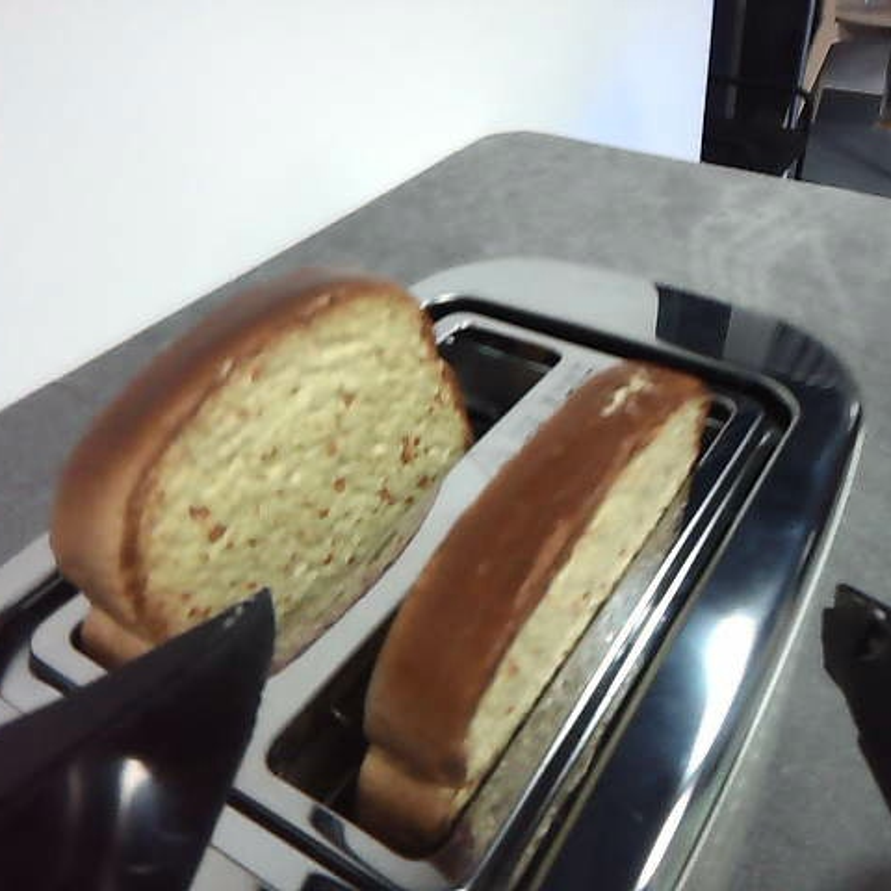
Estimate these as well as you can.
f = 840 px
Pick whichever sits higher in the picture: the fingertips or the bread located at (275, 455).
The bread located at (275, 455)
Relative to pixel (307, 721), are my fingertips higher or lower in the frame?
Higher
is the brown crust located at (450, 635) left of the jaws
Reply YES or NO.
YES
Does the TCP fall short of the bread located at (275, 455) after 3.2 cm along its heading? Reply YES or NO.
YES
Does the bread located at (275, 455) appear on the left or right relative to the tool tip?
Left
